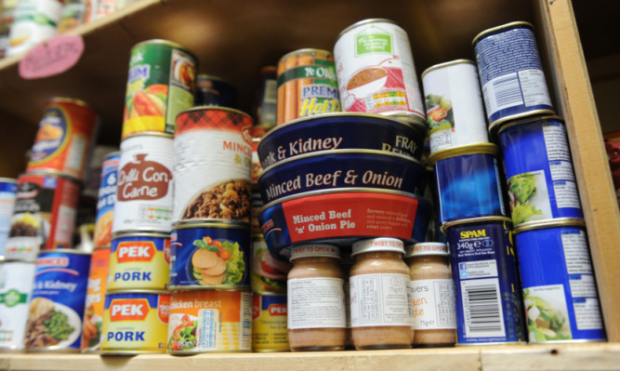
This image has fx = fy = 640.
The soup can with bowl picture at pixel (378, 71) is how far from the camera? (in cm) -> 55.9 cm
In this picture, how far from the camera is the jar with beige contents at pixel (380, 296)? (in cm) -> 48.1 cm
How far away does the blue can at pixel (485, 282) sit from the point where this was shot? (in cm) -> 48.2 cm
